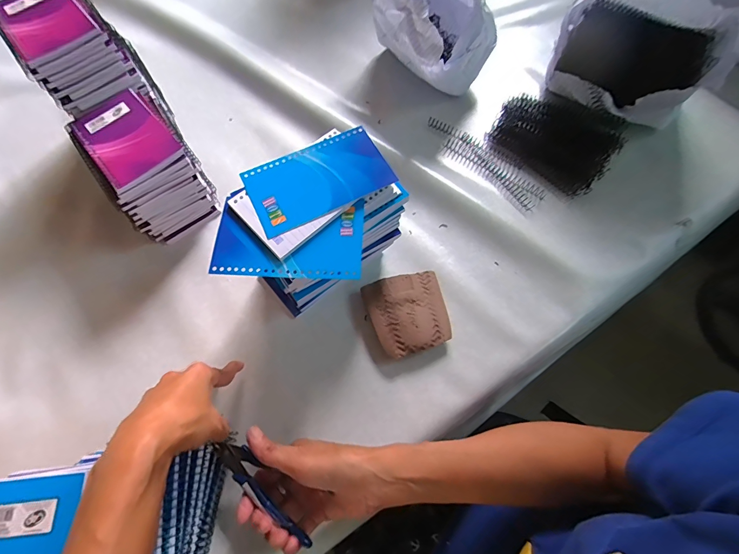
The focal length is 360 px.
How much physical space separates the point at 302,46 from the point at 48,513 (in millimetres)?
688

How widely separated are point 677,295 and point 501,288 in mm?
1226

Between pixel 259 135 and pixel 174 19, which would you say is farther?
pixel 174 19

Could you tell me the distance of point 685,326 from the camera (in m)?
1.286

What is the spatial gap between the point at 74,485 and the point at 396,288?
0.318m

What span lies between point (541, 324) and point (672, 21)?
447 mm

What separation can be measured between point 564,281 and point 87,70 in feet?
1.995

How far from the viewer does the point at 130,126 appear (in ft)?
1.361

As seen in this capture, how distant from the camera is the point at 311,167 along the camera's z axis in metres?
0.345

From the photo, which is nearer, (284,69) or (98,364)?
(98,364)

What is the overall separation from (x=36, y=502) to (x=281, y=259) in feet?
0.768

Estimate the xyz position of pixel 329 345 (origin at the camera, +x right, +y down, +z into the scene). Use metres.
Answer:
(-0.046, 0.079, 0.418)

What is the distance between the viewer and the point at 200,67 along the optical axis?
0.615 m

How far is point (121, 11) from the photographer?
671 mm

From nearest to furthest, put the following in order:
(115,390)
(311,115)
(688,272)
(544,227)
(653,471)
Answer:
1. (653,471)
2. (115,390)
3. (544,227)
4. (311,115)
5. (688,272)

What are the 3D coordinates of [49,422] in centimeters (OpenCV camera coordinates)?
(-35.2, 16.1, 40.1)

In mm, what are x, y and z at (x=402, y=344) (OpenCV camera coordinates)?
(36, 74, 398)

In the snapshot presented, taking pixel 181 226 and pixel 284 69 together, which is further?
pixel 284 69

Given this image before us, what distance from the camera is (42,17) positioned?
41.2cm

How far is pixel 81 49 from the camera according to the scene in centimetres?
40.1

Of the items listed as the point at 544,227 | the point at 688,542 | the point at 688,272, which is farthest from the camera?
the point at 688,272

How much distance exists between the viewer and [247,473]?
0.338m

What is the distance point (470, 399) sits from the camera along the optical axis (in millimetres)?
388
